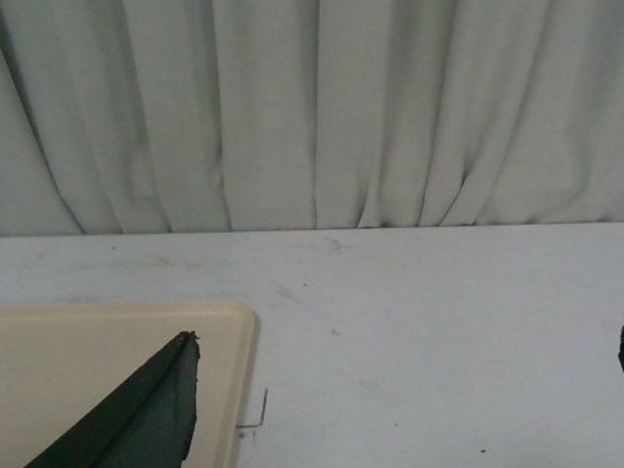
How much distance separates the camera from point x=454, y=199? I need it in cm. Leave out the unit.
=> 59.5
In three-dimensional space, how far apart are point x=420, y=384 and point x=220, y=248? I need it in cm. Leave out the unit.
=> 29.1
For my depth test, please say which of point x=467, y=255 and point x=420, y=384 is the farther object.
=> point x=467, y=255
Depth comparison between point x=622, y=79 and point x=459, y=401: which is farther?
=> point x=622, y=79
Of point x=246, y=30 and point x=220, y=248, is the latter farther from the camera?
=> yes
